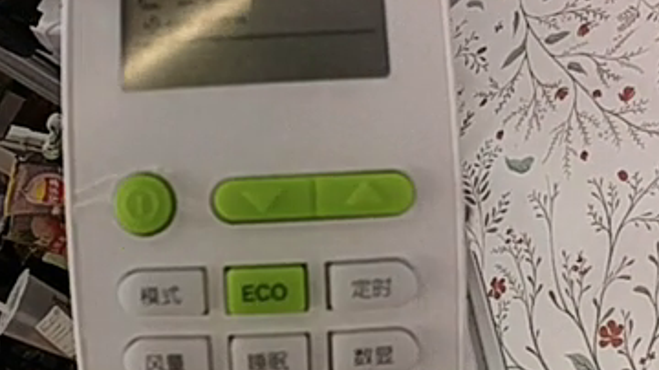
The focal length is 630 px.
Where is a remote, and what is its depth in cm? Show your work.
Position in the image: (268, 255)
Endpoints: (70, 227), (461, 208)
Span in pixels = √((461 − 70)² + (227 − 208)²) = 391 px
Real span ≈ 5.3 cm
Distance = focal length × real span ÷ span in pixels = 630 × 5.3 ÷ 391 = 8.5 cm
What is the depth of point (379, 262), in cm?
8.0
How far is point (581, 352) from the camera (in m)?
0.29
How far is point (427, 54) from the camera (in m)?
0.08
